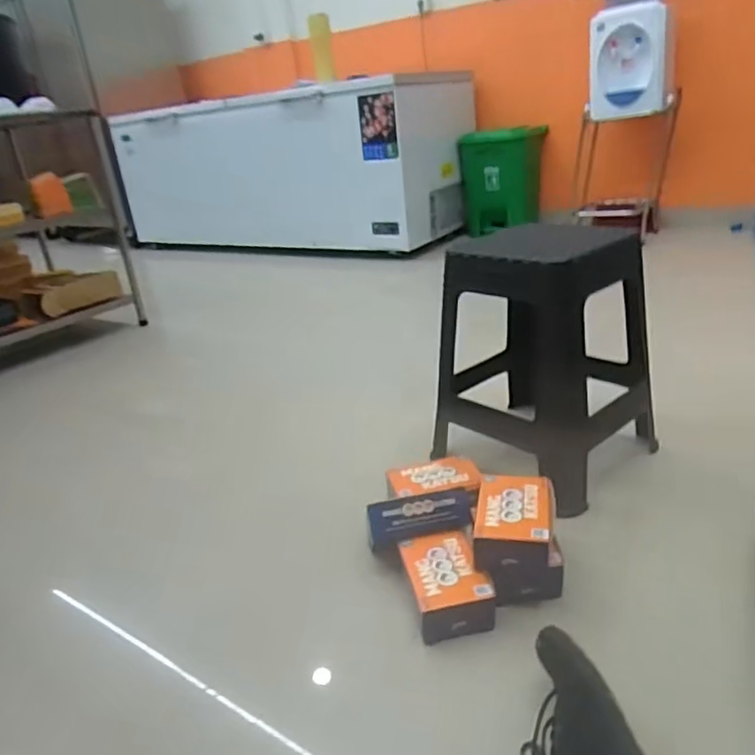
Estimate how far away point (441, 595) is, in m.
0.955
